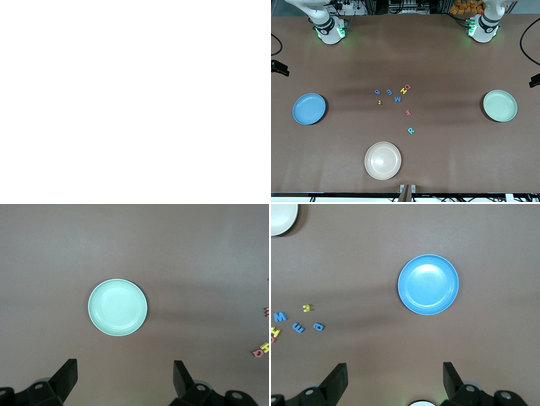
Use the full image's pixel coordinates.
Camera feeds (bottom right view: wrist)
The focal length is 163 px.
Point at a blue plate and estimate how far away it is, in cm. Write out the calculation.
Location: (428, 284)
Endpoints: (397, 284), (458, 284)
Span in the image = 458 - 397 = 61 px
Physical span ≈ 19.9 cm
Depth = focal length * physical span / span in the image = 163 * 19.9 / 61 = 53.2 cm
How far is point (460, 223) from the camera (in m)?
0.502
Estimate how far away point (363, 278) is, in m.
0.543
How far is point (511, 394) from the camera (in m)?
0.094
